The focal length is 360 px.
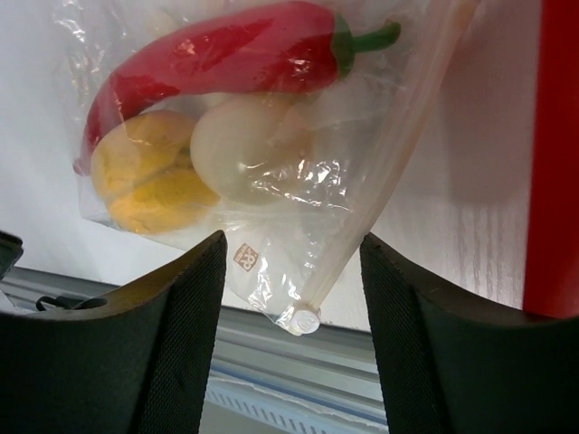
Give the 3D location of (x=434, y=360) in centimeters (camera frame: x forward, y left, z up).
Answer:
(7.2, -3.1, -3.2)

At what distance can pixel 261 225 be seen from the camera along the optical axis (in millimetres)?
199

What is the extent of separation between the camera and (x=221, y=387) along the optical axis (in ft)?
1.178

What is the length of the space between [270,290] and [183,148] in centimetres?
10.1

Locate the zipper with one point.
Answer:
(389, 154)

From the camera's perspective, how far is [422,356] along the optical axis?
0.079 m

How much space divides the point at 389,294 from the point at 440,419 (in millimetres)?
38

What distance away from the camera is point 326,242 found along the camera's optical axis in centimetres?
19.5

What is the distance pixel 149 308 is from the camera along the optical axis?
2.93 inches

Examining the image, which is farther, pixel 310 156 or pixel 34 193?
pixel 34 193

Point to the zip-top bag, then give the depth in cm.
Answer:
[291,268], 20.7 cm

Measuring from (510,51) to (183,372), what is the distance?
15.3cm

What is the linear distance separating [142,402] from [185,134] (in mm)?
135

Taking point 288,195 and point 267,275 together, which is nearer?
point 288,195

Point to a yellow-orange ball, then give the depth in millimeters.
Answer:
(145, 176), 178 millimeters

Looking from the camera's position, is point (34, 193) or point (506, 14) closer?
point (506, 14)

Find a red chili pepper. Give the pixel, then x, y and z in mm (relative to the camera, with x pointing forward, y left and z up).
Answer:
(235, 50), at (144, 21, 65)

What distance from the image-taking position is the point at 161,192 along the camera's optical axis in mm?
179

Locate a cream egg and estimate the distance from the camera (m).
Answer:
[245,149], 0.157 m

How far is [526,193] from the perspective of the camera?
14.2 centimetres

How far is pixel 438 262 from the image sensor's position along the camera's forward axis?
0.176m

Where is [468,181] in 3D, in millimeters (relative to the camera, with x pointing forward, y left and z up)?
(151, -80, 12)
